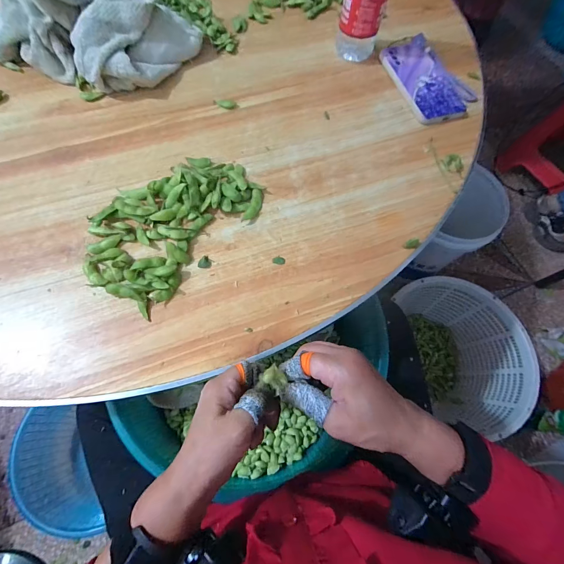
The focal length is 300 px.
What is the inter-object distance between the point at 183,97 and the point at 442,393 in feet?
3.745

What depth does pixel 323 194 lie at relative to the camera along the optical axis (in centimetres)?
38.5

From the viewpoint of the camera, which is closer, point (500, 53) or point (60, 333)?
point (60, 333)

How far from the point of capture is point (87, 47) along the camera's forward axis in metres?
0.395

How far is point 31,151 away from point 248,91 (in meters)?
0.313

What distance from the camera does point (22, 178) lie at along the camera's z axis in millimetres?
379

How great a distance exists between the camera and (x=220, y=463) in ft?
0.723

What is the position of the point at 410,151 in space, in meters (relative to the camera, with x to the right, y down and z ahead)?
(0.183, -0.186, 0.421)

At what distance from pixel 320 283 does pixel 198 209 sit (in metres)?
0.172

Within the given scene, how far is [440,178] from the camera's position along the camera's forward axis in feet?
1.337

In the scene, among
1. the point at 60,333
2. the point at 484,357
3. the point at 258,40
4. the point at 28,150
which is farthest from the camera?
the point at 484,357

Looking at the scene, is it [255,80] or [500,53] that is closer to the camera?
[255,80]

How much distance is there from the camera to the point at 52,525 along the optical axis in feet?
2.456

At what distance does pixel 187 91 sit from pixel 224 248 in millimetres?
276

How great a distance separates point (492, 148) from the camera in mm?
1469

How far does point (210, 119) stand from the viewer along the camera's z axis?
1.410 ft

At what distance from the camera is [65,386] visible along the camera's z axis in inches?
11.56

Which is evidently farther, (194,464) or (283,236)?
(283,236)

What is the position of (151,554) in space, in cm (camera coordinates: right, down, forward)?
(-9.1, 19.0, 20.7)

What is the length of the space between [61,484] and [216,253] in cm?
106.2

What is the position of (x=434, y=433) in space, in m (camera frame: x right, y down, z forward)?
(0.120, 0.120, 0.233)

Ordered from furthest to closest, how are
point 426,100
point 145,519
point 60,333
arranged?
point 426,100, point 60,333, point 145,519

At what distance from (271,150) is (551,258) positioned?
1585 mm
